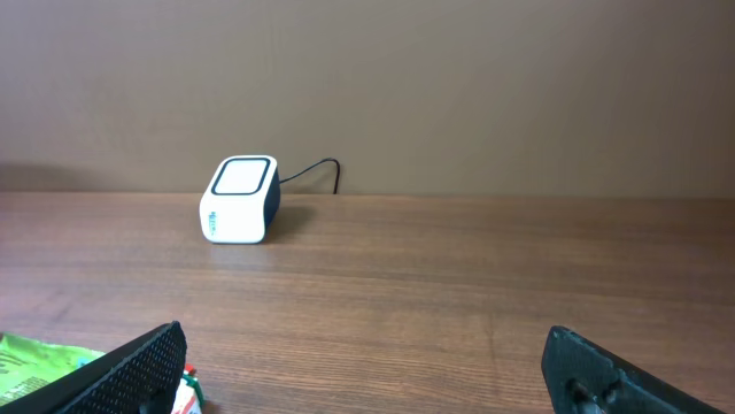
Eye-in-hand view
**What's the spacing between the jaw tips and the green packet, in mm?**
About 348 millimeters straight-line.

